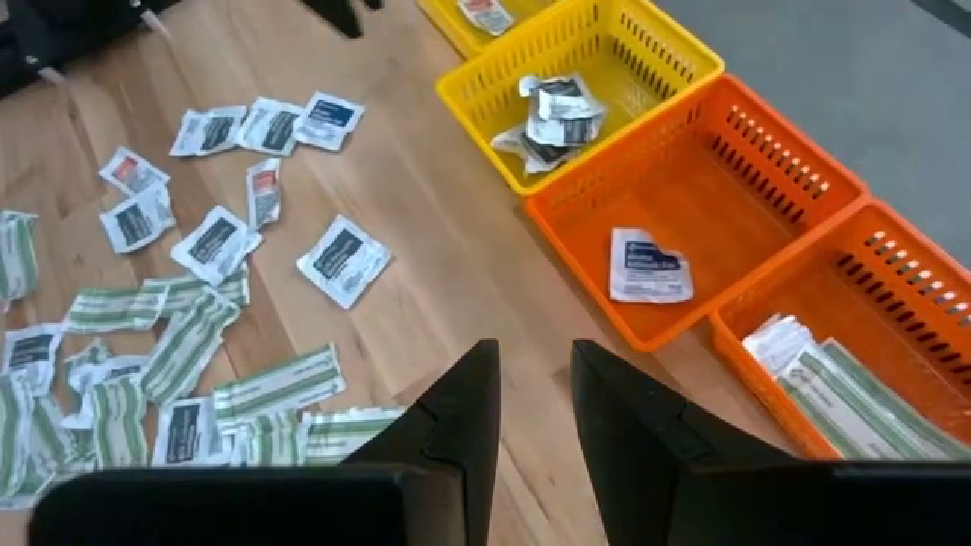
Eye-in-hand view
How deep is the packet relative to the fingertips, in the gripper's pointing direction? 0.201 metres ahead.
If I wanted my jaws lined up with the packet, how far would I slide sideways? It's 0.085 metres to the right.
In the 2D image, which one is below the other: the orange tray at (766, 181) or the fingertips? In the 2D image, the fingertips are below the orange tray at (766, 181).
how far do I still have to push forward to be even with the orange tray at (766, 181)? 0.217 metres from the fingertips.
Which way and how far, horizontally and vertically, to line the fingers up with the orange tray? It needs 0.161 metres to the right and 0.002 metres up.
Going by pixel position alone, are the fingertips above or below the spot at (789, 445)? In the image, the fingertips are above the spot at (789, 445).
